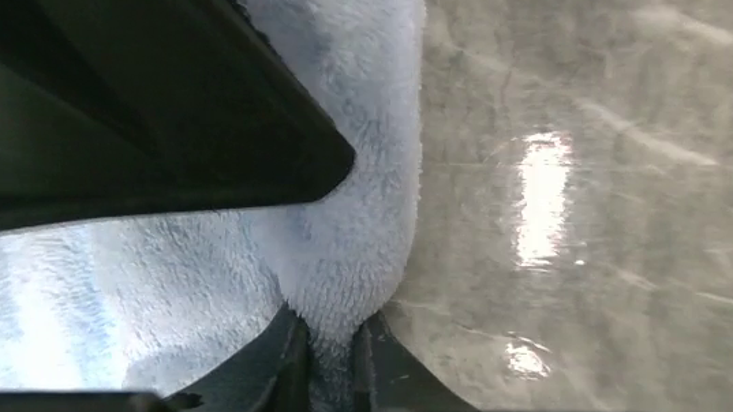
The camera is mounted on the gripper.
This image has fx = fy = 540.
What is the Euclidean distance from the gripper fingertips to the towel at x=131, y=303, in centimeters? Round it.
~6 cm
